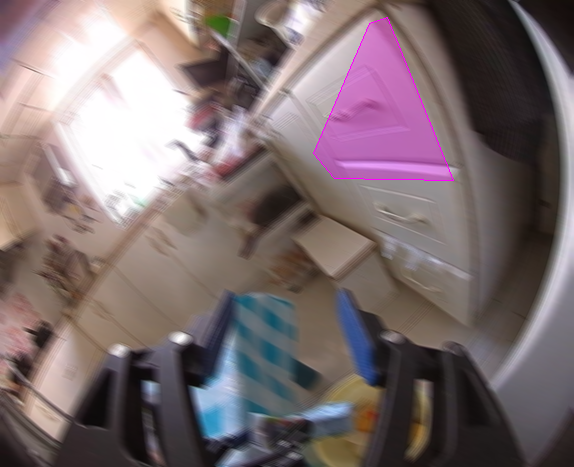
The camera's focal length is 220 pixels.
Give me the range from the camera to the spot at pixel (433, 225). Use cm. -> 33.4
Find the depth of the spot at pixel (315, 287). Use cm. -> 104.5
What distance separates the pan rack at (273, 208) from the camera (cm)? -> 104.3
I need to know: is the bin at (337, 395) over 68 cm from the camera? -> no
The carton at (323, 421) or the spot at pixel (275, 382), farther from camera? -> spot at pixel (275, 382)
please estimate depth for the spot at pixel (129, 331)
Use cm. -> 116.5
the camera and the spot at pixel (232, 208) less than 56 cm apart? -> no
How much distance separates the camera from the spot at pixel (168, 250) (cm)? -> 110.2
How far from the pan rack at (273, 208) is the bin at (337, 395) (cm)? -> 84.5
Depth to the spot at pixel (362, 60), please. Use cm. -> 20.4
